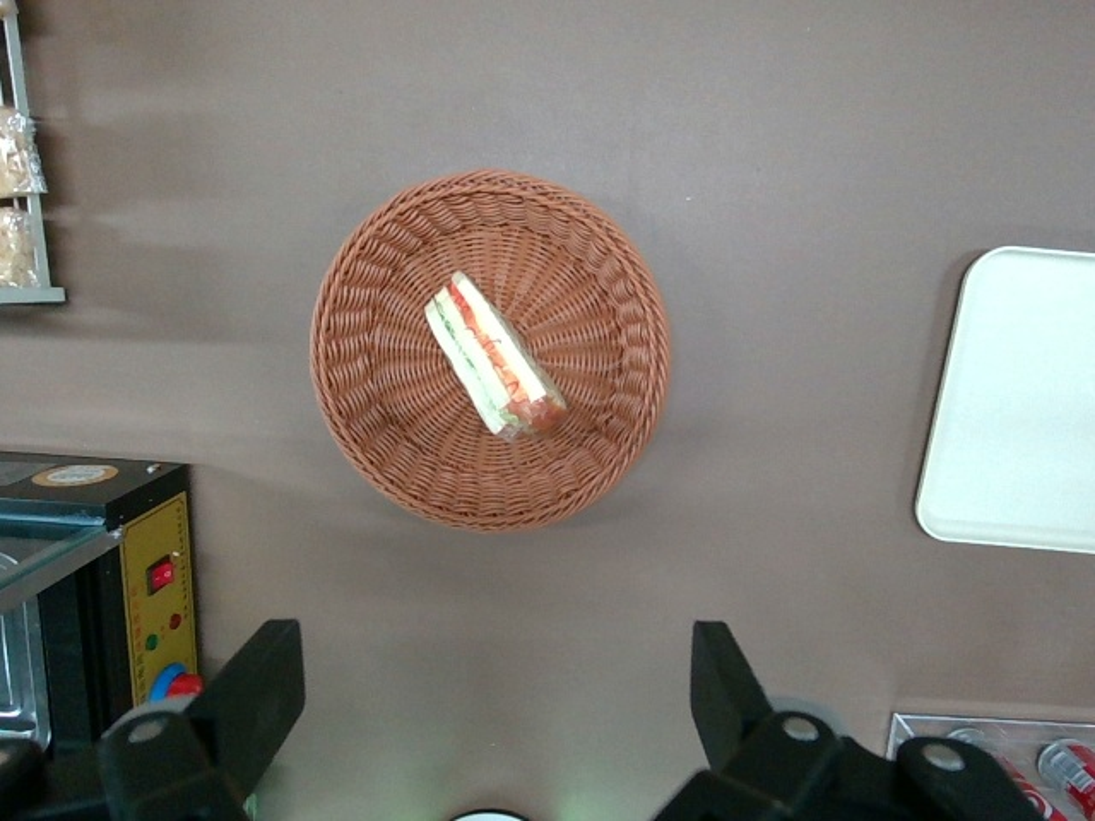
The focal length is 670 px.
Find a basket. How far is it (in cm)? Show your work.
Position in the image: (385, 454)
Endpoints: (362, 224), (619, 480)
Size in pixels = sqrt((619 - 362)^2 + (480 - 224)^2) = 363 px
Actual size: about 29.1 cm
Depth = focal length * actual size / size in pixels = 670 * 29.1 / 363 = 53.7 cm
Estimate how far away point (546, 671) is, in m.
0.656
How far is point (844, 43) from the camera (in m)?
0.532
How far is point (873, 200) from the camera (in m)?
0.556
